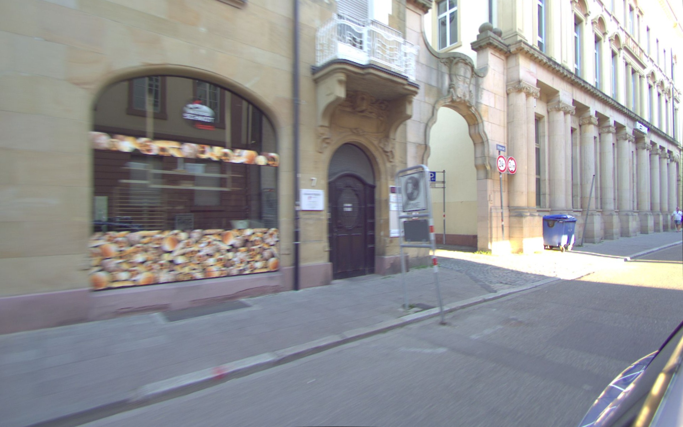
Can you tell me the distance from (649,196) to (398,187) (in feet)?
86.8

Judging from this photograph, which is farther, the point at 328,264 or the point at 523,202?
the point at 523,202

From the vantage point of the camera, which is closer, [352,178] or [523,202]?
[352,178]

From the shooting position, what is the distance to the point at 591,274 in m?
8.80

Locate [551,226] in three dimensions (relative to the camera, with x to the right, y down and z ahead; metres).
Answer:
(8.21, 0.61, 13.48)

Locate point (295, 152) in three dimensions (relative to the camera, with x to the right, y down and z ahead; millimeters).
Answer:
(-812, -1056, 6828)

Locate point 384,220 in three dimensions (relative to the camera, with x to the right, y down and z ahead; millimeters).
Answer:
(1125, 255, 8455)

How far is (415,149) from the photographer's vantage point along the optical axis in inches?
383

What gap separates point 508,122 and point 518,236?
395 cm

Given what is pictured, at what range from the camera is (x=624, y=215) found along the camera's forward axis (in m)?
20.8

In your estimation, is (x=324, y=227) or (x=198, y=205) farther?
(x=198, y=205)

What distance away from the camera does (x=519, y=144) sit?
41.5ft

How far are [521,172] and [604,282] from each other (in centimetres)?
566

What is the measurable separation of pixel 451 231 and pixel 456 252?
105 inches

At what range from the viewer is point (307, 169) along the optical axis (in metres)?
7.07

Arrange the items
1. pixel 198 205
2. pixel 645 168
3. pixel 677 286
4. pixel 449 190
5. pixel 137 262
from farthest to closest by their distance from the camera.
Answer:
1. pixel 645 168
2. pixel 449 190
3. pixel 198 205
4. pixel 677 286
5. pixel 137 262

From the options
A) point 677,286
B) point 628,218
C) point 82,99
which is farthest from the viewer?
point 628,218

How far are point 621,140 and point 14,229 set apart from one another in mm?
27068

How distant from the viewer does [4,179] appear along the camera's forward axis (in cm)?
436

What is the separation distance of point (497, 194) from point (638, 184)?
18107 mm

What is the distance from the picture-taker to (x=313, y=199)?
7.14m

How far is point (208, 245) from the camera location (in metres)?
6.03

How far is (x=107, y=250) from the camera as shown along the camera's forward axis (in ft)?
17.0
